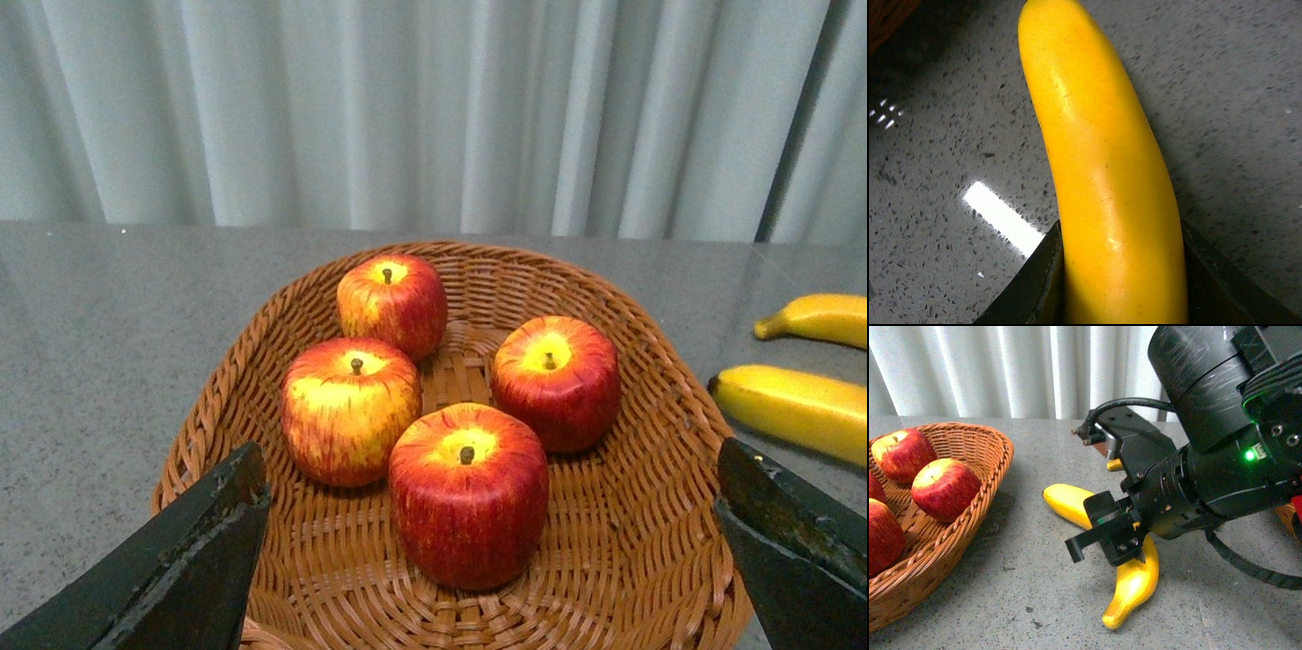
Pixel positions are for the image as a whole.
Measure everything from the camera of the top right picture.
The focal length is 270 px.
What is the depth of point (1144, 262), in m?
0.070
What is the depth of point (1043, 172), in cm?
13.4
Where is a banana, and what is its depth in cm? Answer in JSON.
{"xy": [1100, 176], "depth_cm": 7.7}
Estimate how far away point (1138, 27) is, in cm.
14.7
